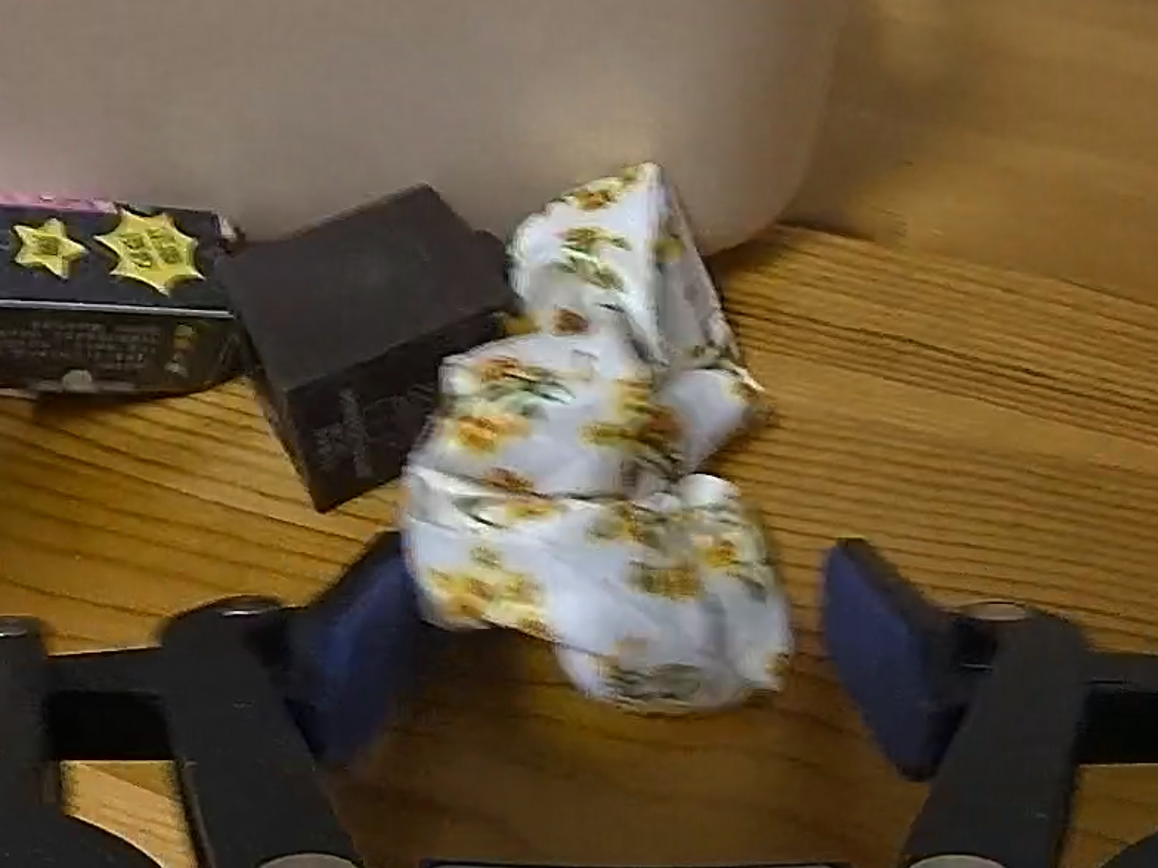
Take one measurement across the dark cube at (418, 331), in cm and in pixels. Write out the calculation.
Real size ≈ 4.0 cm
Edge pixels: (259, 387), (508, 300)
Apparent size = √((508 − 259)² + (387 − 300)²) = 264 px
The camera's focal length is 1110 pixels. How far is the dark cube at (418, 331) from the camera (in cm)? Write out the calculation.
Depth = focal length × real size / apparent size = 1110 × 4.0 / 264 = 16.8 cm
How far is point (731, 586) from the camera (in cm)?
13.3
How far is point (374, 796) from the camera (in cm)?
14.2
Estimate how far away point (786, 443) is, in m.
0.190
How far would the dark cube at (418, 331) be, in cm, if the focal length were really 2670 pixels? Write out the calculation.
Depth = focal length × real size / apparent size = 2670 × 4.0 / 264 = 40.5 cm
